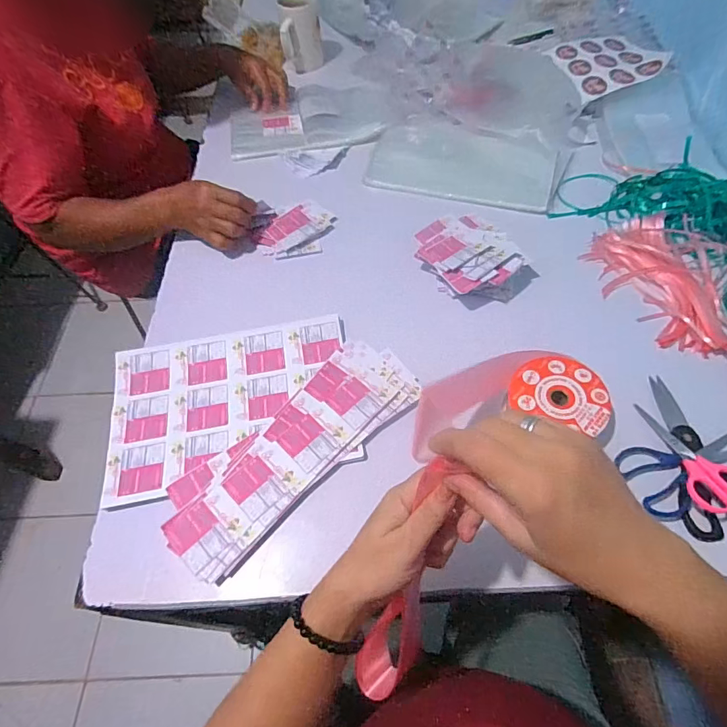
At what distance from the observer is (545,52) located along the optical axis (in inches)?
38.29

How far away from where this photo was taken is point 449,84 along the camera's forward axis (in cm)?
82.4

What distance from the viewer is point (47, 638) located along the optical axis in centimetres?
112.3

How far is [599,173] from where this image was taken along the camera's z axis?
756 mm

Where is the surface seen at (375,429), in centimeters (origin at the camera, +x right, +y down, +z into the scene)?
(1.6, 8.0, 51.6)

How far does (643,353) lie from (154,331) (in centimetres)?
66.7

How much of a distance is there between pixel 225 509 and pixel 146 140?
72.4 cm

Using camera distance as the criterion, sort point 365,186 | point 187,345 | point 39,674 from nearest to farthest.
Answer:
point 187,345, point 365,186, point 39,674

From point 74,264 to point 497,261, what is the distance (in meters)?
0.772

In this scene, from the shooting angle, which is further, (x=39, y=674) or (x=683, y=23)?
(x=39, y=674)

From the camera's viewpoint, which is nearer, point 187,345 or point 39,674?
point 187,345

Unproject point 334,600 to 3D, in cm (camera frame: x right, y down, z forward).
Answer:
(-2.1, 17.3, 30.7)

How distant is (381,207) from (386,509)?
1.853ft

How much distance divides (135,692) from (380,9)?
1.709 m

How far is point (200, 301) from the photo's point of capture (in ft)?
2.170

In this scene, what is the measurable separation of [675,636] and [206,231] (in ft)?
2.324

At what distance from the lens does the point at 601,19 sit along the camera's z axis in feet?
3.353

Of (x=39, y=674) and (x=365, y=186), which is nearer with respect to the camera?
(x=365, y=186)

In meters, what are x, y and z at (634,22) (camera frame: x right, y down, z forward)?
(0.597, -0.744, 0.992)

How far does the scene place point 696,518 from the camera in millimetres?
435

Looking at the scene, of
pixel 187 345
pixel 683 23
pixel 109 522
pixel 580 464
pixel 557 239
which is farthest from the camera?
pixel 683 23

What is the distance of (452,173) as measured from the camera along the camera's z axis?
777 mm

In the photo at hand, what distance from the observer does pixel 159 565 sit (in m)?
0.459
